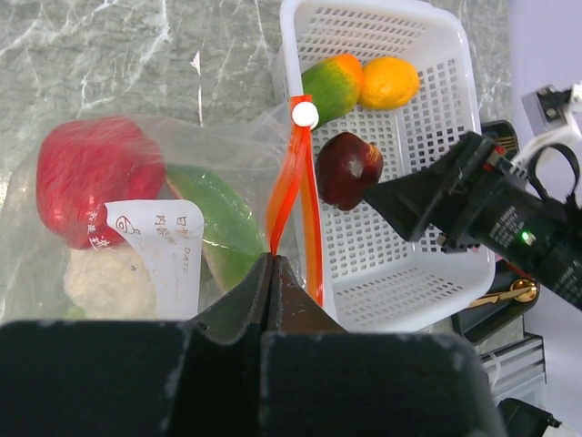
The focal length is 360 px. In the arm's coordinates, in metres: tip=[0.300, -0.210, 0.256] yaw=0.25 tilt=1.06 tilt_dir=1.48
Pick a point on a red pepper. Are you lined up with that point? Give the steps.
Red pepper: at (95, 161)
Spot straight below the gripper: (191, 256)
Error right in the image ≈ -0.065 m
Error up in the image ≈ 0.071 m
Image right, in the arm's axes = (cos(yaw), sin(yaw)) = (cos(0.25), sin(0.25)) = (0.969, 0.247)
Image up, in the arm's axes = (-sin(yaw), cos(yaw)) = (-0.247, 0.969)
Move = error right · image right + error up · image up = -0.065 · (0.969, 0.247) + 0.071 · (-0.247, 0.969) = (-0.081, 0.053) m
Target = tip + move = (0.300, -0.210) + (-0.081, 0.053) = (0.219, -0.157) m
Length of the move = √((-0.081)² + 0.053²) = 0.097 m
Lined up (within 0.02 m)? 0.097 ≥ 0.02, so no
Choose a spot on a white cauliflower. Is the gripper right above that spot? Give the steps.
White cauliflower: at (107, 281)
Spot straight below the gripper: (191, 256)
Error right in the image ≈ -0.052 m
Error up in the image ≈ -0.021 m
Image right, in the arm's axes = (cos(yaw), sin(yaw)) = (cos(0.25), sin(0.25)) = (0.969, 0.247)
Image up, in the arm's axes = (-sin(yaw), cos(yaw)) = (-0.247, 0.969)
Move = error right · image right + error up · image up = -0.052 · (0.969, 0.247) + (-0.021) · (-0.247, 0.969) = (-0.045, -0.033) m
Target = tip + move = (0.300, -0.210) + (-0.045, -0.033) = (0.255, -0.243) m
Length of the move = √((-0.045)² + (-0.033)²) = 0.056 m
Lined up (within 0.02 m)? 0.056 ≥ 0.02, so no
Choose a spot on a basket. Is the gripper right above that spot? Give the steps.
Basket: at (386, 284)
Spot straight below the gripper: (191, 256)
Error right in the image ≈ 0.273 m
Error up in the image ≈ -0.036 m
Image right, in the arm's axes = (cos(yaw), sin(yaw)) = (cos(0.25), sin(0.25)) = (0.969, 0.247)
Image up, in the arm's axes = (-sin(yaw), cos(yaw)) = (-0.247, 0.969)
Move = error right · image right + error up · image up = 0.273 · (0.969, 0.247) + (-0.036) · (-0.247, 0.969) = (0.273, 0.033) m
Target = tip + move = (0.300, -0.210) + (0.273, 0.033) = (0.573, -0.177) m
Length of the move = √(0.273² + 0.033²) = 0.275 m
Lined up (within 0.02 m)? 0.275 ≥ 0.02, so no
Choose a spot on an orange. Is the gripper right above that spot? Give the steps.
Orange: at (391, 77)
Spot straight below the gripper: (191, 256)
Error right in the image ≈ 0.242 m
Error up in the image ≈ 0.217 m
Image right, in the arm's axes = (cos(yaw), sin(yaw)) = (cos(0.25), sin(0.25)) = (0.969, 0.247)
Image up, in the arm's axes = (-sin(yaw), cos(yaw)) = (-0.247, 0.969)
Move = error right · image right + error up · image up = 0.242 · (0.969, 0.247) + 0.217 · (-0.247, 0.969) = (0.181, 0.270) m
Target = tip + move = (0.300, -0.210) + (0.181, 0.270) = (0.481, 0.060) m
Length of the move = √(0.181² + 0.270²) = 0.325 m
Lined up (within 0.02 m)? 0.325 ≥ 0.02, so no
